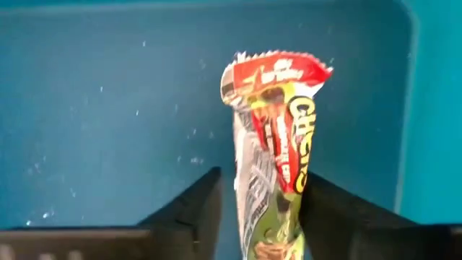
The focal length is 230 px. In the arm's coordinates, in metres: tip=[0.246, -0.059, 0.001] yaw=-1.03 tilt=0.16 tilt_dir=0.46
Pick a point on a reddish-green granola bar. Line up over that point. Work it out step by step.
Reddish-green granola bar: pixel (278, 137)
Going straight down, the gripper lands at: (254, 173)
Error right in the picture ~ 0.005 m
Error up in the picture ~ 0.022 m
Picture right, in the arm's axes = (cos(yaw), sin(yaw)) = (cos(-1.03), sin(-1.03)) = (0.515, -0.857)
Picture up, in the arm's axes = (-sin(yaw), cos(yaw)) = (0.857, 0.515)
Move = error right * picture right + error up * picture up = 0.005 * (0.515, -0.857) + 0.022 * (0.857, 0.515) = (0.021, 0.007) m
Target = tip + move = (0.246, -0.059) + (0.021, 0.007) = (0.267, -0.052) m
Distance to move = sqrt(0.021**2 + 0.007**2) = 0.022 m
Lined up before moving (within 0.02 m)? 0.022 >= 0.02, so no
